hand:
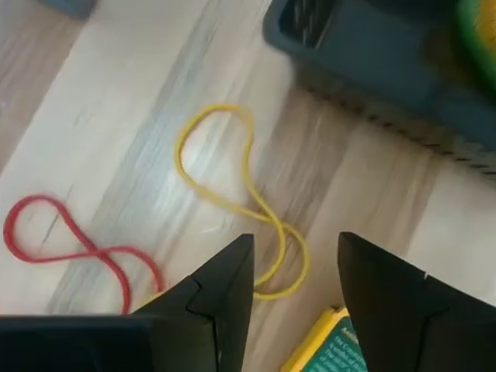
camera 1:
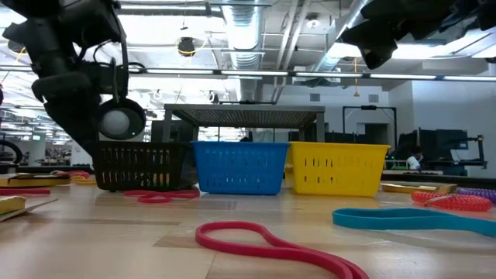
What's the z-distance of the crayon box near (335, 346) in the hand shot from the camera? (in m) 0.131 metres
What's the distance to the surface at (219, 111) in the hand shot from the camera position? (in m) 0.153 metres
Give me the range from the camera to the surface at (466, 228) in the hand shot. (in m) 0.147 metres
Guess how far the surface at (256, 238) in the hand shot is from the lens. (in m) 0.148 metres
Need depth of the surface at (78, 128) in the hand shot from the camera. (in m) 0.153 metres
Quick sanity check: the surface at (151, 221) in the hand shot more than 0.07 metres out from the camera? yes
